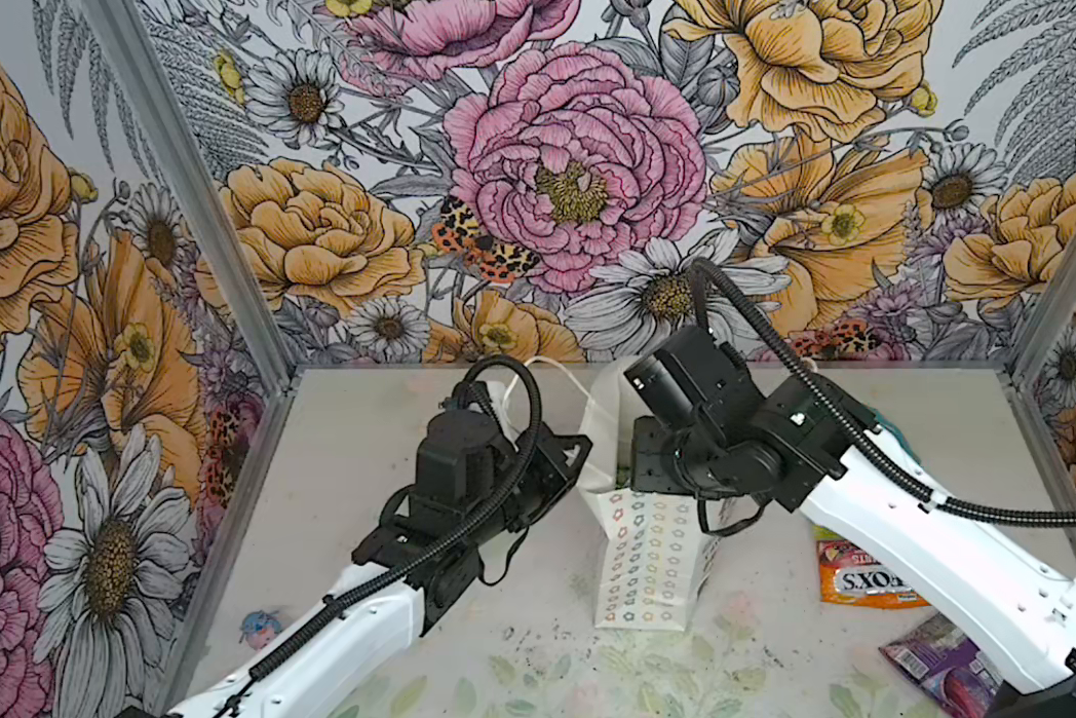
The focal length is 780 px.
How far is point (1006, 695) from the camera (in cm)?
52.0
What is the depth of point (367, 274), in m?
1.143
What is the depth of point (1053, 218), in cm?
107.8
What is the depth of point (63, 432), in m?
0.794
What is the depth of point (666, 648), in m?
0.941
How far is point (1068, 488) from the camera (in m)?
1.152
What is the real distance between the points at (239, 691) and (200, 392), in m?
0.705
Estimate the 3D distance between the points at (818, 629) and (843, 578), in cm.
7.0
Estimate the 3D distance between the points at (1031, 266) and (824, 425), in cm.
82.9
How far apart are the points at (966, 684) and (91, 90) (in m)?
1.158
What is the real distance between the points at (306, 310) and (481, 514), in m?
0.753
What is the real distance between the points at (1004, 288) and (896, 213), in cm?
23.4
